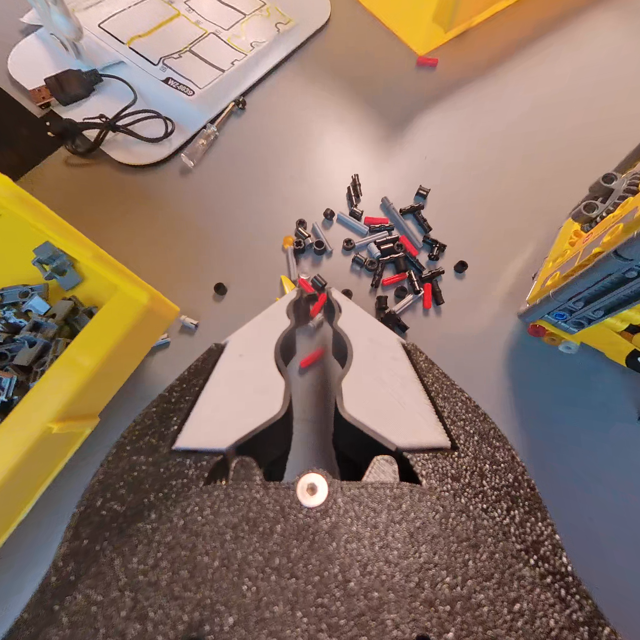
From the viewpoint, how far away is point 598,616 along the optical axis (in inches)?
1.65

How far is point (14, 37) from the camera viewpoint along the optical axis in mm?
220

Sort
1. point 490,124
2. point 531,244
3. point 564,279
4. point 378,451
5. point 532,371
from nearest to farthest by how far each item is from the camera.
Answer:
point 378,451 < point 564,279 < point 532,371 < point 531,244 < point 490,124

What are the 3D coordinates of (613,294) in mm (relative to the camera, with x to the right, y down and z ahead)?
(122, -11, 112)

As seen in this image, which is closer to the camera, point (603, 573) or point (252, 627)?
point (252, 627)

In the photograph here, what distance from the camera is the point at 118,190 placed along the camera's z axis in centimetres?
18.7

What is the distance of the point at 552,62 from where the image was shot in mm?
220

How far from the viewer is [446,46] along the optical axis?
223 mm

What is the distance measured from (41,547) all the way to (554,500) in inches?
10.50

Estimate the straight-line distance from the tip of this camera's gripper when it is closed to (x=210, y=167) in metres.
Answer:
0.13

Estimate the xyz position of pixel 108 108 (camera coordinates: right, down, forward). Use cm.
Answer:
(-15.5, -15.5, 19.7)

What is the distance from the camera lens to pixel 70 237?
0.09 metres

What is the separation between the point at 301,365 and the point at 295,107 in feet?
0.65

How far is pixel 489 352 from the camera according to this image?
0.533ft

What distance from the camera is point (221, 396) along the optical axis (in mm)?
76

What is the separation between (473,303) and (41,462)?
23.0 centimetres

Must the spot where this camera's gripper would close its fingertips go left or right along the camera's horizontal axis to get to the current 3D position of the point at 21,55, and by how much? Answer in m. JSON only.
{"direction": "left", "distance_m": 0.233}

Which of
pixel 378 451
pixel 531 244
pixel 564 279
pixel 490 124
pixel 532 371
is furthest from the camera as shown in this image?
pixel 490 124

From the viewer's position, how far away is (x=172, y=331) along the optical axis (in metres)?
0.16

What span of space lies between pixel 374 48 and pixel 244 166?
154 mm

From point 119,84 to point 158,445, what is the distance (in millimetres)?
274

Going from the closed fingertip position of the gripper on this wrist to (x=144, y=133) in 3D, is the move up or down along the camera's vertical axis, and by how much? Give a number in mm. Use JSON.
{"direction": "up", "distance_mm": 120}

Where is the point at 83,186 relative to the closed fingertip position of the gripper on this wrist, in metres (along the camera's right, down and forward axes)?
(-0.165, -0.079, 0.034)

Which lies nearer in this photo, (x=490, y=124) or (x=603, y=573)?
(x=603, y=573)

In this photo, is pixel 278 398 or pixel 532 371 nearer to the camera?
pixel 278 398

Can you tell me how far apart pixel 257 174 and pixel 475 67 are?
200mm

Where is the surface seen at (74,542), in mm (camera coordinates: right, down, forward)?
(-44, 40, 48)
